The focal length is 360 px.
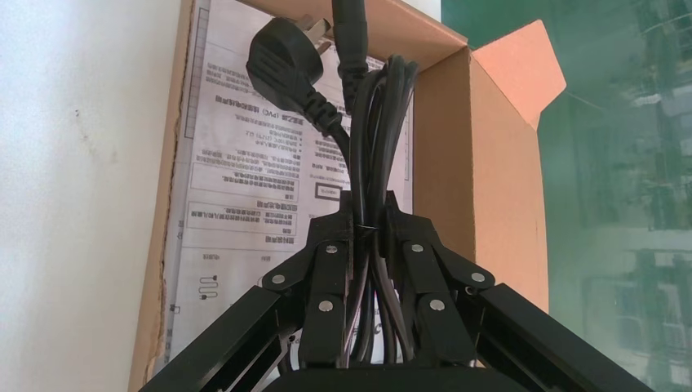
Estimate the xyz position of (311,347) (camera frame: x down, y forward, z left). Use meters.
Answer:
(0.030, 0.073, 0.008)

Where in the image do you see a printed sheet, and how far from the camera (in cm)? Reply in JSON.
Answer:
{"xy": [245, 172], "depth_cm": 19.0}

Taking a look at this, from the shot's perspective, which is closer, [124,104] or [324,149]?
[124,104]

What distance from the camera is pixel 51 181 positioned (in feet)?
0.463

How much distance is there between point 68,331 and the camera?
0.140 m

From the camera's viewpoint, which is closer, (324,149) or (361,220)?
(361,220)

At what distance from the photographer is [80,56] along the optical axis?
0.151 m

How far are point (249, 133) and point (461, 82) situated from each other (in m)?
0.160

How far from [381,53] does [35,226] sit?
0.223m

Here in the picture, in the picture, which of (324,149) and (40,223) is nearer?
(40,223)

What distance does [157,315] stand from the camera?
6.20 inches

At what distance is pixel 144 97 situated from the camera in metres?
0.165

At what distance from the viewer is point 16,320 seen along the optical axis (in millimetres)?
131

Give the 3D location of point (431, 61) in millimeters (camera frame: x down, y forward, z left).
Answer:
(-107, 273, -64)

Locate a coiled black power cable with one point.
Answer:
[377, 122]

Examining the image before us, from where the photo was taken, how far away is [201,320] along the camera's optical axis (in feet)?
0.555

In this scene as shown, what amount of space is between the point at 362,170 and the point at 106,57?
12.7 cm

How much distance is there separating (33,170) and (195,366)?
124 millimetres

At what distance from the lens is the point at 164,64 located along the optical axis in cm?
17.2
